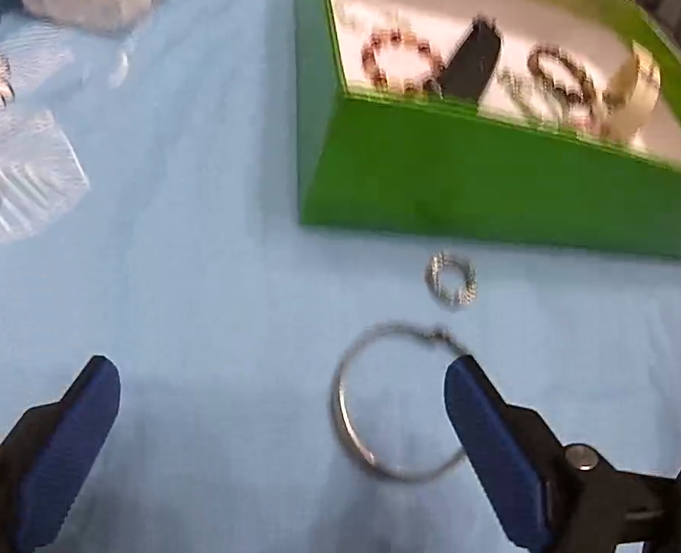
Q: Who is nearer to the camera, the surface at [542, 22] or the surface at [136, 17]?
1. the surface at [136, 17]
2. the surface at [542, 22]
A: 1
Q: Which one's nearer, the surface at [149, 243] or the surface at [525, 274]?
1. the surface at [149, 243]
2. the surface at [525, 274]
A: 1
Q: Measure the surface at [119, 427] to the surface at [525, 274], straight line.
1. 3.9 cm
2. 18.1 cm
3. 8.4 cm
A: 2
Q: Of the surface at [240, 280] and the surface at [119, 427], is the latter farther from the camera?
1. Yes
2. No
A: 2
